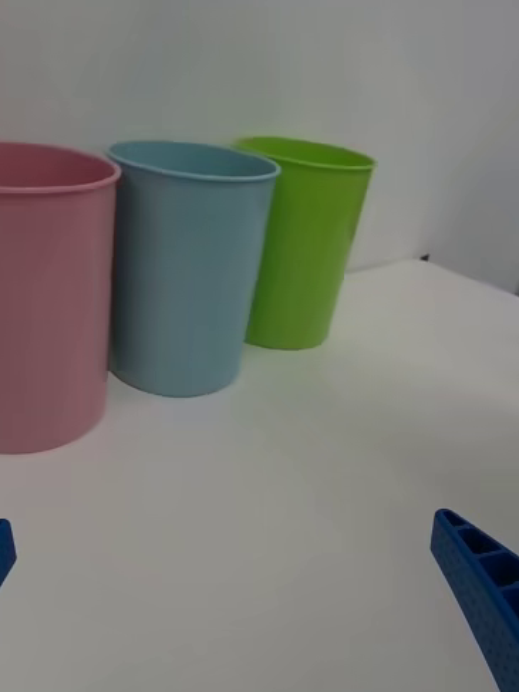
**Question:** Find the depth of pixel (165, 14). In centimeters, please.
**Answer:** The depth of pixel (165, 14) is 54.0 centimeters.

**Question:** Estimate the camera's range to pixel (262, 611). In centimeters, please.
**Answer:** In this image, the depth of pixel (262, 611) is roughly 35.6 centimeters.

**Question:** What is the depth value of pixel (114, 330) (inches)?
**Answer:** Seen from the camera, pixel (114, 330) lies at a depth of 21.9 inches.

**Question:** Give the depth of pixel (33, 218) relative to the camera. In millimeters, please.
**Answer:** The distance from the camera to pixel (33, 218) is 368 millimeters.

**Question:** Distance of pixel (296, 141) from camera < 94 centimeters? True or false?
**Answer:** true

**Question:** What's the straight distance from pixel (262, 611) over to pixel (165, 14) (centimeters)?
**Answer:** Pixel (165, 14) lies at a distance from pixel (262, 611) of about 53.0 centimeters.

